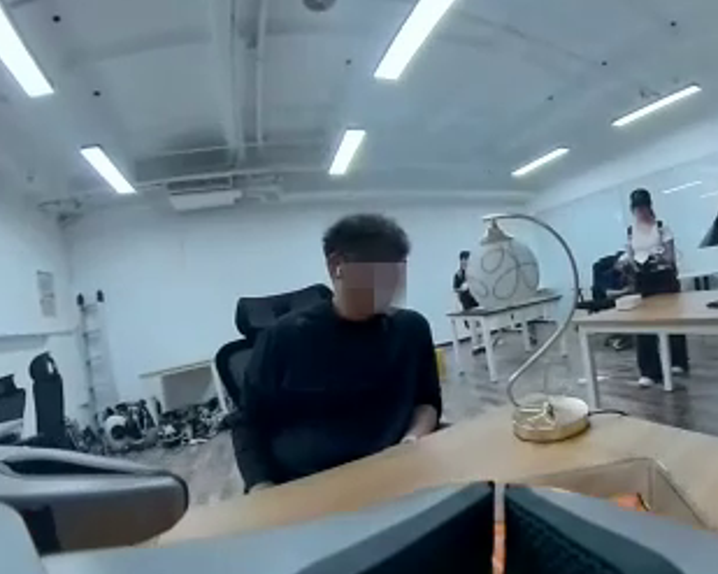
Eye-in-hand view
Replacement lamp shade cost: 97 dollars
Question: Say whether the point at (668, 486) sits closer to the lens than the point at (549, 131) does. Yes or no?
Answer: Yes

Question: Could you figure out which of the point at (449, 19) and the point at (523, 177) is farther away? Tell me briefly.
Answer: Looks like the point at (523, 177).

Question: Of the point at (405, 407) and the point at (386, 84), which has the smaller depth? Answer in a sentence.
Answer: That would be the point at (405, 407).

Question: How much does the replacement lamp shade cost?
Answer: 97 dollars

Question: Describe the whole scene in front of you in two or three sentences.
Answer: I'm looking across a wooden desk in a large white room lit by long ceiling lights. Someone in dark clothes sits in a black office chair behind the desk, near a lamp with a round patterned shade. Further back, two people are by other tables on the right, and a ladder and a pile of equipment are along the left side.

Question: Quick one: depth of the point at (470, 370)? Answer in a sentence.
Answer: It's 4.09 metres away.

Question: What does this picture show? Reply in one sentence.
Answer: A person in a dark long-sleeved top sits at a wooden desk with a lamp on it, in a bright white room with other people in the background.

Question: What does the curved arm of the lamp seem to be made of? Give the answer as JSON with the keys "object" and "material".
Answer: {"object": "lamp arm", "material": "metal"}

